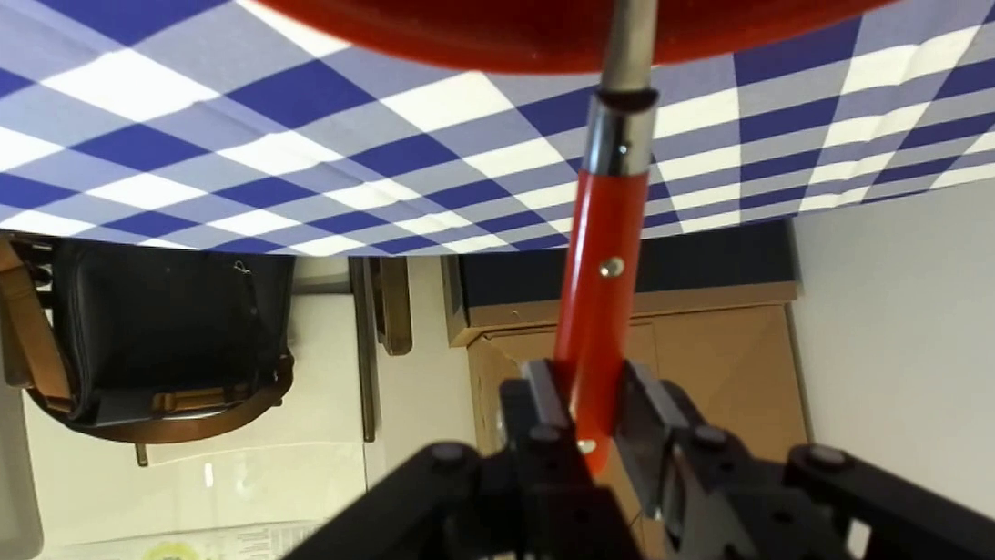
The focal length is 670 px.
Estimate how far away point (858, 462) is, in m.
0.124
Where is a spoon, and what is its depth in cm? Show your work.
Position in the image: (604, 240)
Endpoints: (572, 230), (639, 240)
Size in pixels = sqrt((639 - 572)**2 + (240 - 230)**2) = 68 px
Physical size ~ 1.4 cm
Distance = focal length * physical size / size in pixels = 670 * 1.4 / 68 = 13.8 cm
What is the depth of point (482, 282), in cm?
105.3
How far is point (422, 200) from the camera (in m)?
0.417
